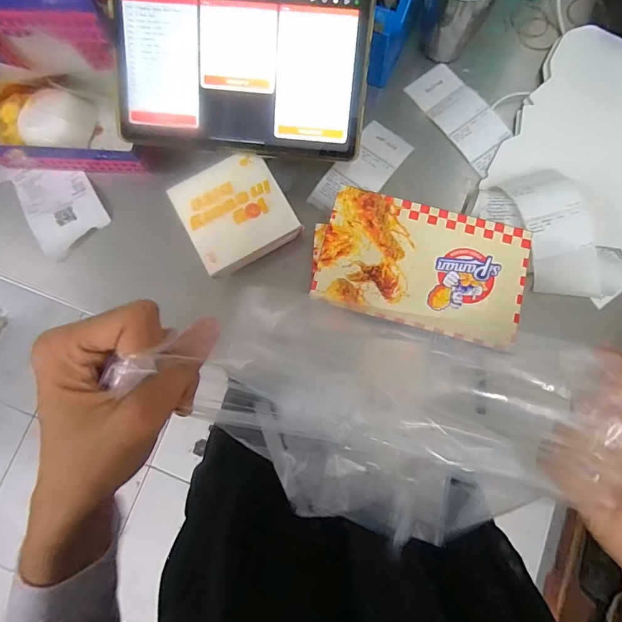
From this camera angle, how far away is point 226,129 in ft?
1.404

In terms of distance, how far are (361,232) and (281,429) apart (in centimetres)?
19.6

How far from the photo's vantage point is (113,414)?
0.195 meters

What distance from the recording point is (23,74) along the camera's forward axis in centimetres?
48.5

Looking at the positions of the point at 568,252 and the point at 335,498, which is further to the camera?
the point at 568,252

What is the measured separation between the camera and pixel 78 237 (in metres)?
0.489

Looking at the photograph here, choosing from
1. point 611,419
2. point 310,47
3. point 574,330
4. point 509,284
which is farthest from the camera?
point 574,330

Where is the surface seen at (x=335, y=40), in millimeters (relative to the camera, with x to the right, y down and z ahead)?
(24, -263, 383)

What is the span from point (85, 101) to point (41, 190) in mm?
122

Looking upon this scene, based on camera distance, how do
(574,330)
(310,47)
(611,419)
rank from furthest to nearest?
(574,330) > (310,47) > (611,419)

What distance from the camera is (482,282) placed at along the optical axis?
349 mm

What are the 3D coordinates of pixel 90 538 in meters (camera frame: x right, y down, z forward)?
(-0.118, 0.121, 0.237)

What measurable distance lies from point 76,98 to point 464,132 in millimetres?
469

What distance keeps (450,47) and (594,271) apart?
306mm

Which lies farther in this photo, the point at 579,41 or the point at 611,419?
the point at 579,41

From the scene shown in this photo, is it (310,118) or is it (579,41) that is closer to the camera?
(310,118)

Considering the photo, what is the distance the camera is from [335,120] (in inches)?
16.14

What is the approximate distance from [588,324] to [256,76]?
43.7 centimetres

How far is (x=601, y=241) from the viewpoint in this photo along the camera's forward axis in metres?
0.455

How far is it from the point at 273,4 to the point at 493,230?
0.296 meters

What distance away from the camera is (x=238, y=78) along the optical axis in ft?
1.324

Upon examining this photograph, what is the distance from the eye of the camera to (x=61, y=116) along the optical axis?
1.534 feet

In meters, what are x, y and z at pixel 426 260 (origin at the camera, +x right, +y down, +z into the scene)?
(0.100, -0.044, 0.353)
